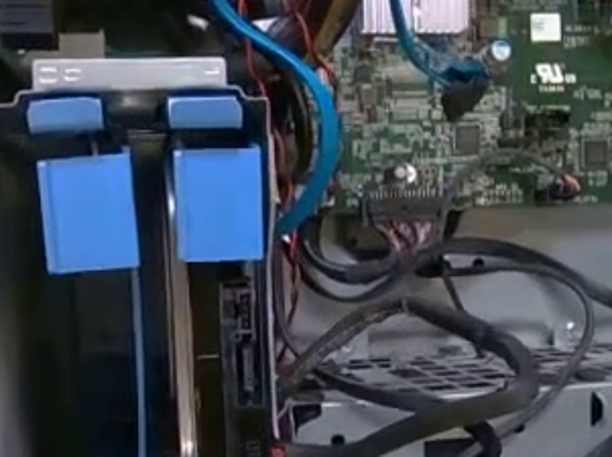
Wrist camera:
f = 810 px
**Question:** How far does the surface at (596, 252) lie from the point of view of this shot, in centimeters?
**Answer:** 37.4

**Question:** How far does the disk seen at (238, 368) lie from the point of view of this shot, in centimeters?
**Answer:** 19.3

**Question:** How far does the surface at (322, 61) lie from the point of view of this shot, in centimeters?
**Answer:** 27.8

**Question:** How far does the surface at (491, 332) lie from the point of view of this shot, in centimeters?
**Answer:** 34.7

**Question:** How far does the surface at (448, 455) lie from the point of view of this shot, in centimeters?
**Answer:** 25.8

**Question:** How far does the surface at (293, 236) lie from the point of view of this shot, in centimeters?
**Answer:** 32.8

